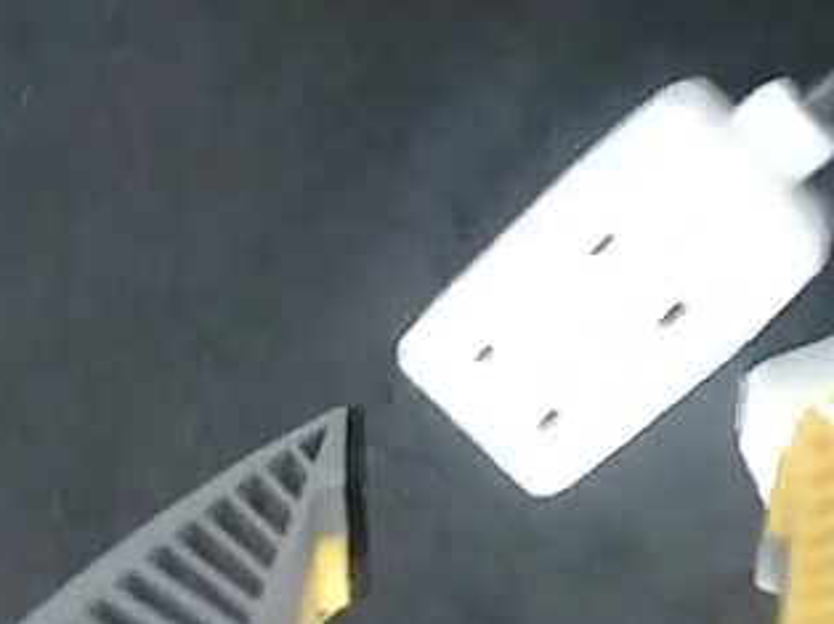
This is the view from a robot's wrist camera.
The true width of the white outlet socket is 31 mm.
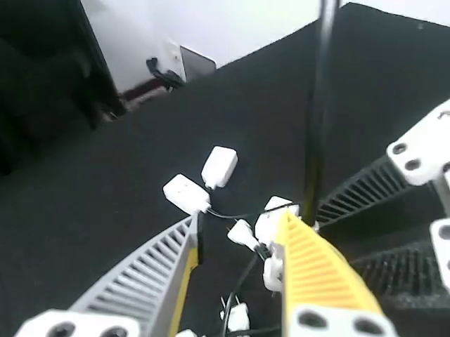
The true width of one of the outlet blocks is 34 mm.
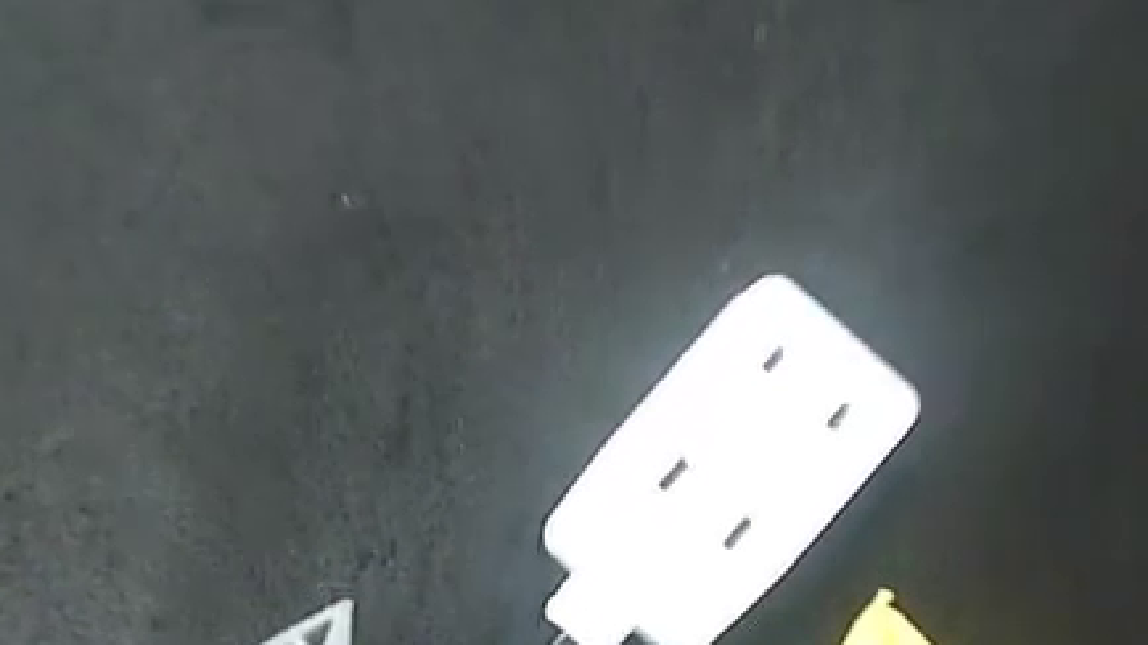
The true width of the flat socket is 30 mm.
